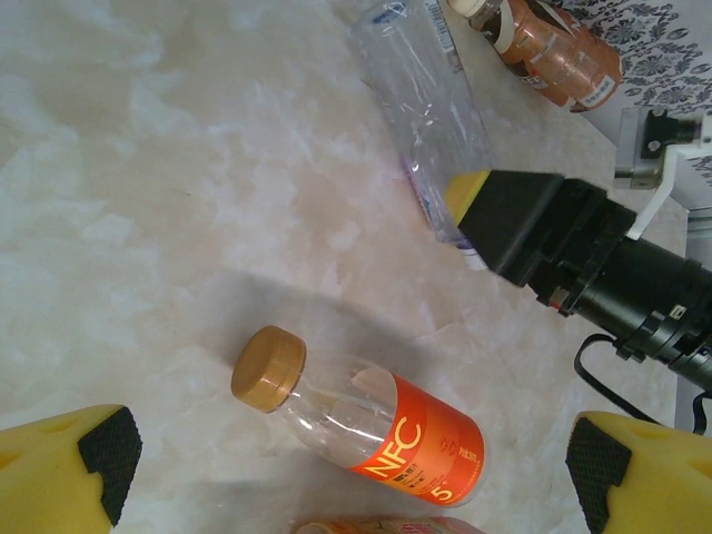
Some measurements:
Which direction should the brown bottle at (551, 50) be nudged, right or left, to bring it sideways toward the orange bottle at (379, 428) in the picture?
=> left
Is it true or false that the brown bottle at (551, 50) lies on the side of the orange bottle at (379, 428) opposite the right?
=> false
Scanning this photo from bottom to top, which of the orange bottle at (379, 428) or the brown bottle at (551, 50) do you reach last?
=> the brown bottle
